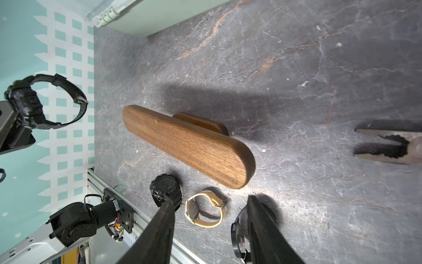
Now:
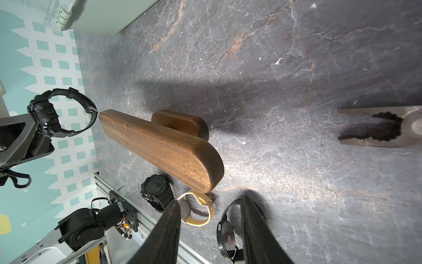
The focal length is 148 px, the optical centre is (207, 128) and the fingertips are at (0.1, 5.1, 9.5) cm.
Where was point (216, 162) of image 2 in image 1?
[252, 161]
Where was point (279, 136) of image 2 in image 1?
[299, 147]
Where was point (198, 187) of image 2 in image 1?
[230, 183]
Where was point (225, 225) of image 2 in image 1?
[238, 227]
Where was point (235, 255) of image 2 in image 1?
[245, 256]
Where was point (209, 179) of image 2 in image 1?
[245, 175]
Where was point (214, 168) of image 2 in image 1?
[250, 166]
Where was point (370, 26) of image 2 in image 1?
[384, 67]
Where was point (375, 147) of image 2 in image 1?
[385, 163]
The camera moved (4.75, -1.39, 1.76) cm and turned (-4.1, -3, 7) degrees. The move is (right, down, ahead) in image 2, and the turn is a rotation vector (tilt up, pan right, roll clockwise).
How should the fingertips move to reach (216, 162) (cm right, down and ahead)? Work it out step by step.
Same point in image 1: (252, 161)
Lens distortion: small
Corrected for the turn = (252, 161) rotated by (4.1, 3, -7) degrees = (263, 144)
Disparity in x = 263 − 216 = 47 px
Pixels from centre = 263 − 207 = 56 px
Depth = (focal length × move right − pixels from centre × move ahead) / disparity = (148 × 4.75 − 56 × 1.76) / 47 = (703 − 98.56) / 47 = 604.44 / 47 = 12.9 cm
Right of the camera ≈ 0.8 cm
Down from the camera ≈ 2.8 cm
Offset = (right, down, depth) − fingertips = (0.8, 2.8, 12.9) − (0.1, 5.1, 9.5) = (0.7, -2.3, 3.4) cm
Between the fingers? no
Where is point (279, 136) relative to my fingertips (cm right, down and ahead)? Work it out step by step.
Same point in image 1: (299, 147)
Lens distortion: small
Corrected for the turn = (299, 147) rotated by (4.1, 3, -7) degrees = (311, 125)
Disparity in x = 311 − 279 = 32 px
Pixels from centre = 311 − 207 = 104 px
Depth = (focal length × move right − pixels from centre × move ahead) / disparity = (148 × 4.75 − 104 × 1.76) / 32 = (703 − 183.04) / 32 = 519.96 / 32 = 16.2 cm
Right of the camera = (x − centre x) × depth / focal length = (279 − 207) × 16.2 / 148 = 7.9 cm
Down from the camera = (y − centre y) × depth / focal length = (136 − 128) × 16.2 / 148 = 0.9 cm
Offset = (right, down, depth) − fingertips = (7.9, 0.9, 16.2) − (0.1, 5.1, 9.5) = (7.8, -4.2, 6.7) cm
Between the fingers? no
